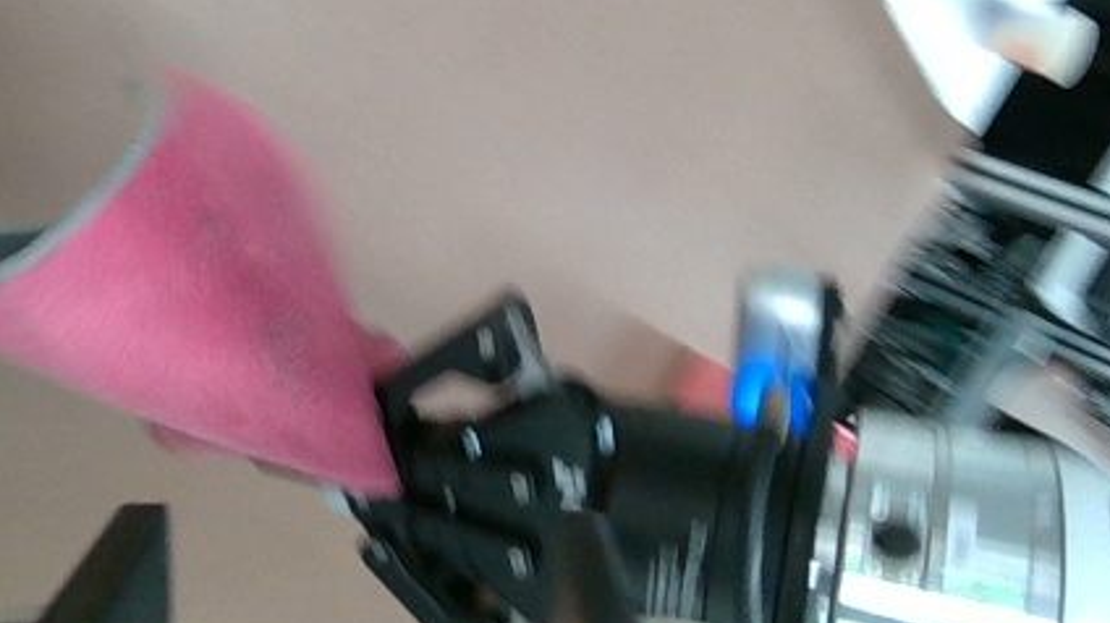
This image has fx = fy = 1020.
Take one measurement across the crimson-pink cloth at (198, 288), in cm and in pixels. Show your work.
True size ≈ 8.9 cm
Edge pixels: (142, 414), (268, 132)
Size in the image = sqrt((268 - 142)^2 + (414 - 132)^2) = 309 px
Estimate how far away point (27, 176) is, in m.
0.54
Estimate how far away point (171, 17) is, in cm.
55.8
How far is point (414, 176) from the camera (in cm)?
70.8
